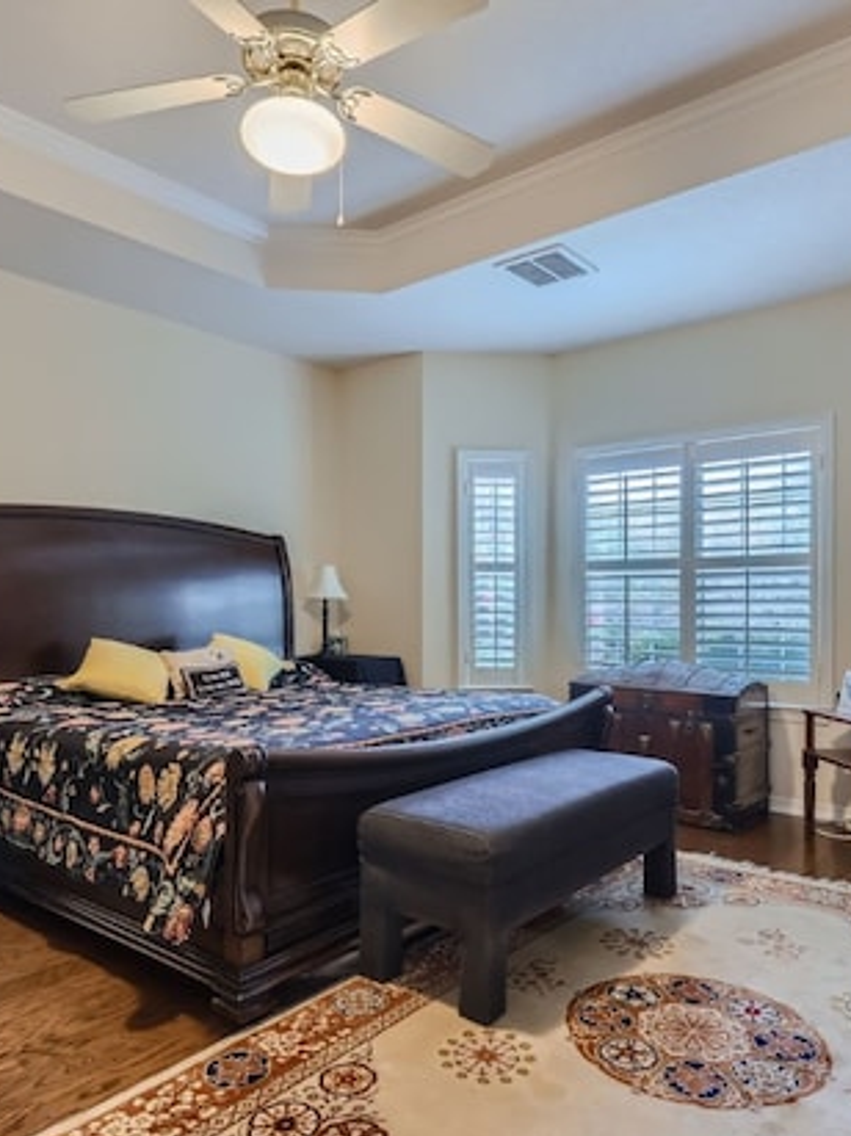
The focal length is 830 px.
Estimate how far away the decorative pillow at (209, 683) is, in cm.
429.7
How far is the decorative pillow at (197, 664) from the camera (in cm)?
435.9
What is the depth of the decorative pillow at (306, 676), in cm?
501.6
